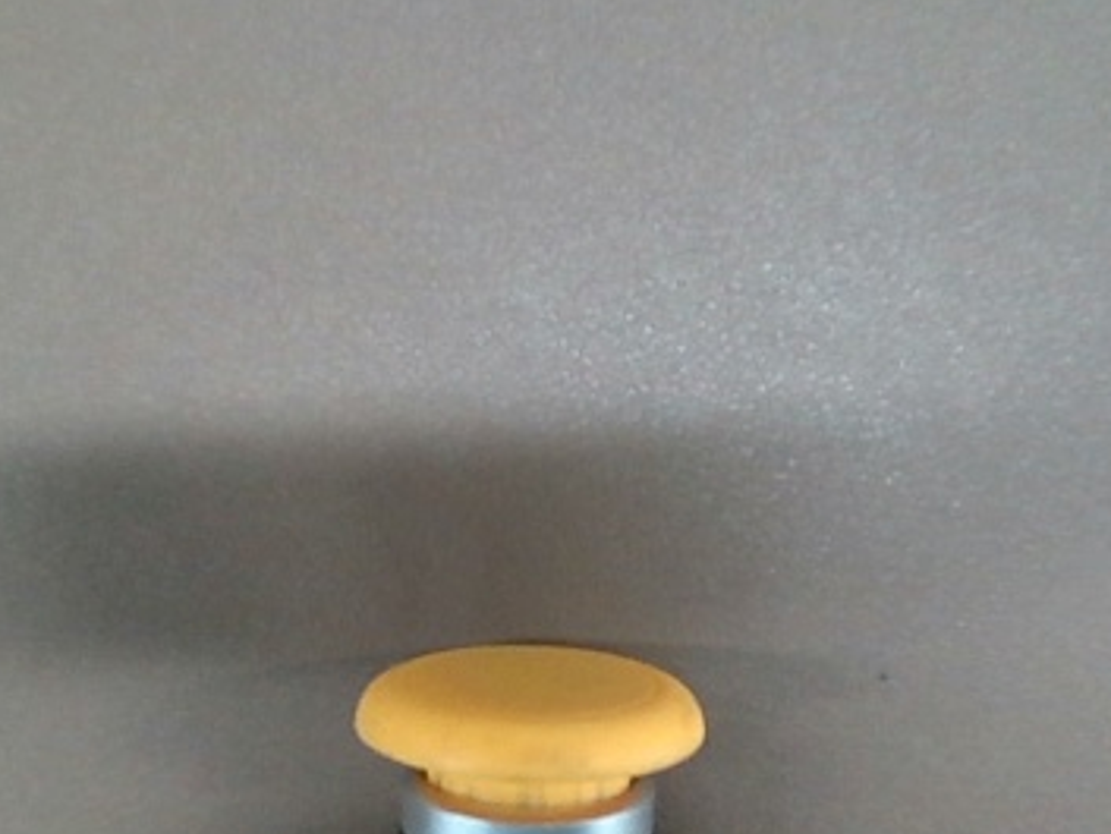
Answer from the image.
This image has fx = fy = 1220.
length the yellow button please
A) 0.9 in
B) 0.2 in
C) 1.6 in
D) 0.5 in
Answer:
C
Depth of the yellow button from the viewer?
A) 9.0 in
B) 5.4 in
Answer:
B
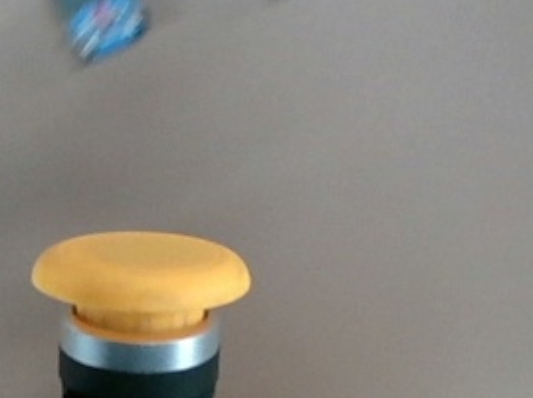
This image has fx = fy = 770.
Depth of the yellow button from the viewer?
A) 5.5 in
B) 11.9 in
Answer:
A
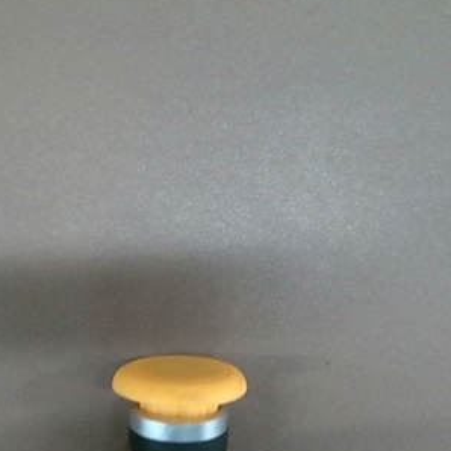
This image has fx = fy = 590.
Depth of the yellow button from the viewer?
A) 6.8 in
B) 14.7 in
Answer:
A
